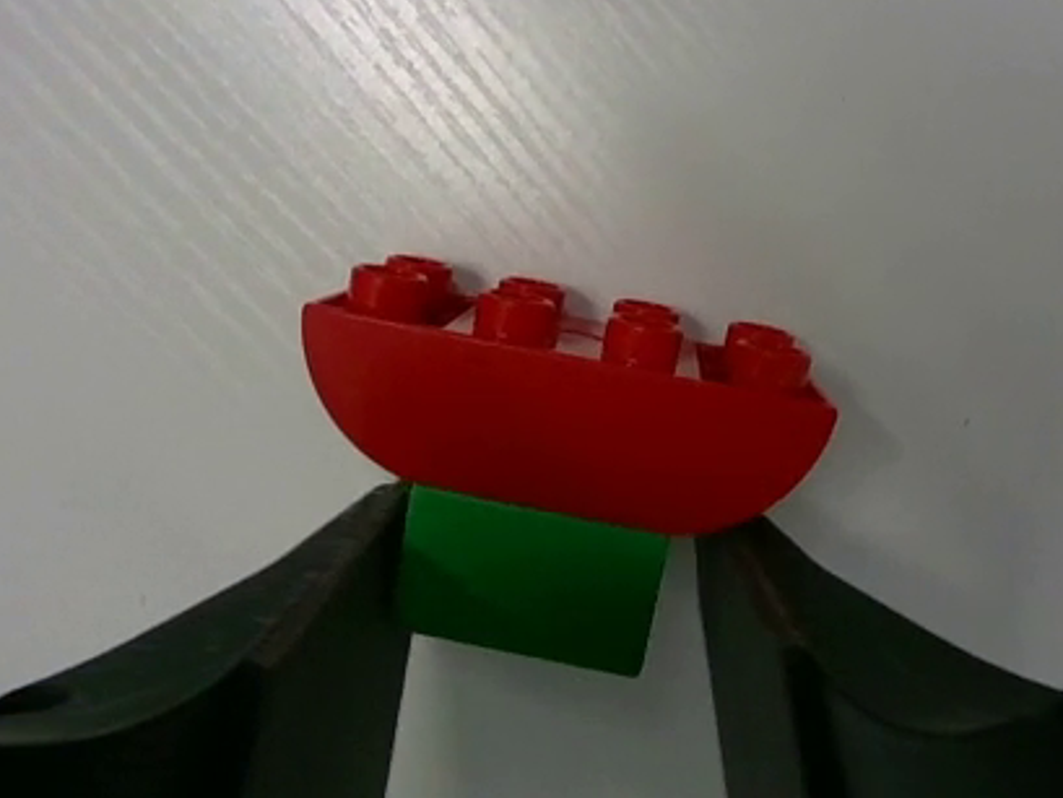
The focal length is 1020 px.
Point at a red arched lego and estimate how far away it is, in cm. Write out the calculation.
Location: (484, 411)
Endpoints: (305, 349), (820, 450)
Apparent size = √((820 - 305)² + (450 - 349)²) = 525 px
Physical size ≈ 6.2 cm
Distance = focal length · physical size / apparent size = 1020 · 6.2 / 525 = 12.0 cm
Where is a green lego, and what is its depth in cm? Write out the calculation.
Location: (492, 575)
Endpoints: (401, 556), (653, 607)
Apparent size = √((653 - 401)² + (607 - 556)²) = 257 px
Physical size ≈ 3.2 cm
Distance = focal length · physical size / apparent size = 1020 · 3.2 / 257 = 12.7 cm
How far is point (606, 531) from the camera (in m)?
0.124
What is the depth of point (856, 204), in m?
0.143
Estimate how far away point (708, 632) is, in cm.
14.2
